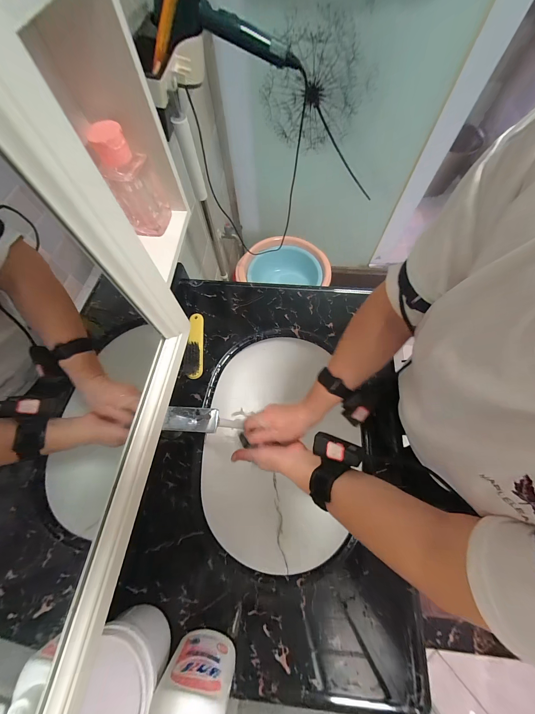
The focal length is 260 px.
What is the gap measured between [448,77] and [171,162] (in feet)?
3.43

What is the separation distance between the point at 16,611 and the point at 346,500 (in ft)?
1.97

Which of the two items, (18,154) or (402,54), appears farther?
(402,54)

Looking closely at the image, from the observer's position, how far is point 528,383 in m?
0.19

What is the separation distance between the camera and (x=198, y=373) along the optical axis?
58.4 cm

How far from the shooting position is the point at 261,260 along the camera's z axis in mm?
1156

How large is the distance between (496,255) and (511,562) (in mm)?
234

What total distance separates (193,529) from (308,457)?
26.5 cm

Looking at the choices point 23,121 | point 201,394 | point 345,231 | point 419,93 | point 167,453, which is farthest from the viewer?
point 345,231

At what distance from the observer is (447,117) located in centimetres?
82.6

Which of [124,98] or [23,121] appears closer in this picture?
[23,121]

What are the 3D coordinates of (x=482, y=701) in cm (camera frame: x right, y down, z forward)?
(81.0, 129.8, 96.6)

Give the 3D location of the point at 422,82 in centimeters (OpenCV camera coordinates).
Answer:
(49.8, -87.8, 82.1)

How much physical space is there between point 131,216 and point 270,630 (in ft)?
2.33

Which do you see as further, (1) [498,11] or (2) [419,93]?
(2) [419,93]

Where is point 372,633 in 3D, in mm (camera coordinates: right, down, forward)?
(168, 443, 410)

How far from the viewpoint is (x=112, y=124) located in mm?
315

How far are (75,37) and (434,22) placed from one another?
0.92 m

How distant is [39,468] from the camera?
0.54m

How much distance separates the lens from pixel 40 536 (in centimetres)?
48.3

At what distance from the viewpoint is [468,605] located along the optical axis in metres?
0.23

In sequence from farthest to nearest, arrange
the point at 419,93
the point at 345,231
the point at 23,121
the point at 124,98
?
the point at 345,231 > the point at 419,93 > the point at 124,98 > the point at 23,121

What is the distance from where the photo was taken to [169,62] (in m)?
0.41
